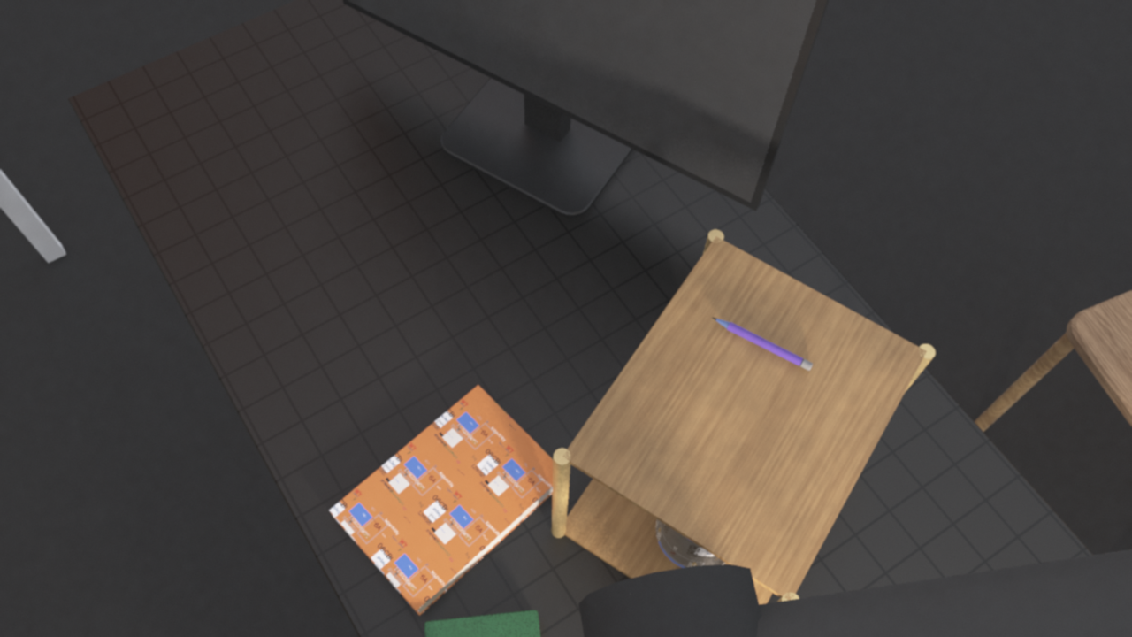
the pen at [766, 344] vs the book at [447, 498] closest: pen
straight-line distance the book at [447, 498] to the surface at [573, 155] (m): 0.48
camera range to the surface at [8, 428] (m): 2.08
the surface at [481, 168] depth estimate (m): 1.27
